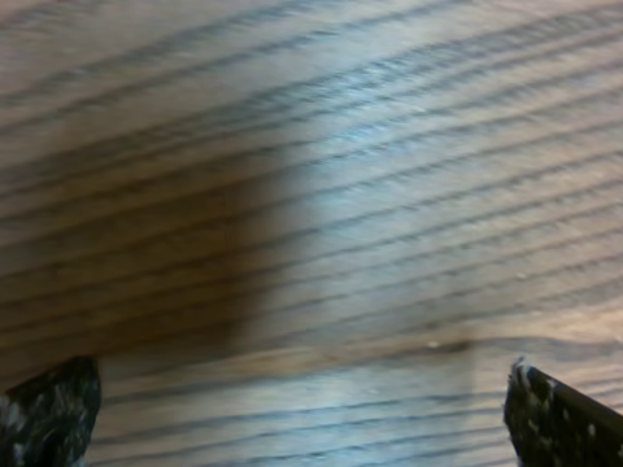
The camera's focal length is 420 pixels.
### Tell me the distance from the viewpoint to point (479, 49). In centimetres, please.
approximately 9.9 cm

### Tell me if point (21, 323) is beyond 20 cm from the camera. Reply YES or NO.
NO

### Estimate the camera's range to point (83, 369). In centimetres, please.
approximately 8.9 cm

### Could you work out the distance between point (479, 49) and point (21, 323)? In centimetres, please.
approximately 12.2 cm

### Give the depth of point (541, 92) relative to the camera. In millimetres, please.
approximately 102 mm

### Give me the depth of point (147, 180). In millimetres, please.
approximately 92 mm

